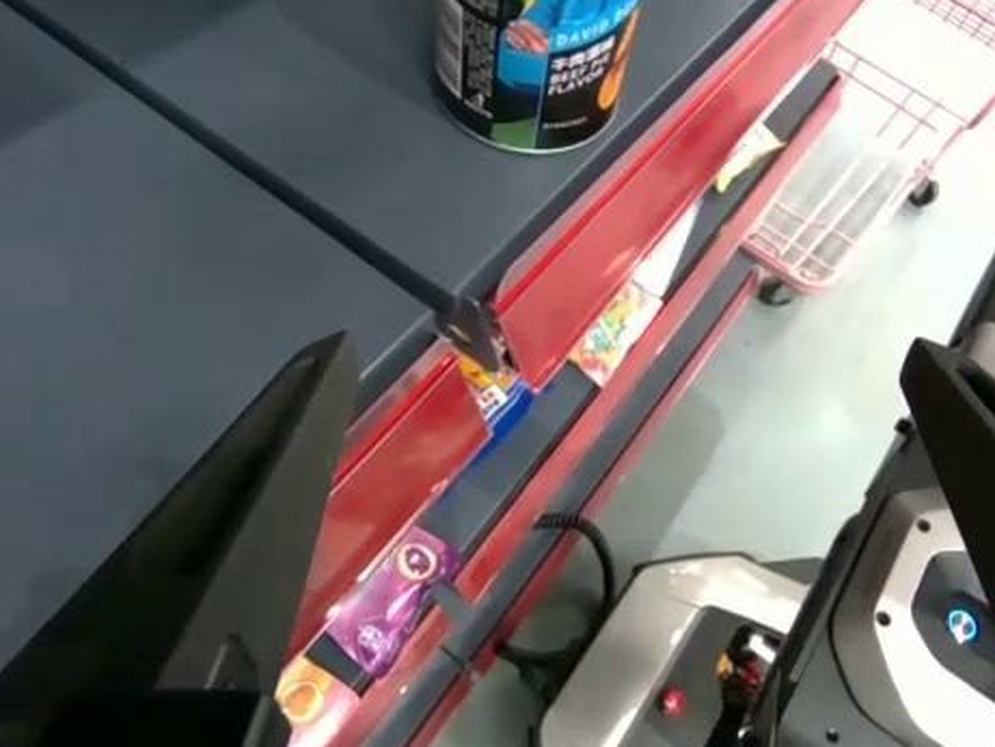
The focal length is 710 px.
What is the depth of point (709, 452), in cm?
123.7
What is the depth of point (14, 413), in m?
0.177
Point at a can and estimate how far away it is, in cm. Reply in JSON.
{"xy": [532, 46], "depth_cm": 21.7}
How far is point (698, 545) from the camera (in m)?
1.147
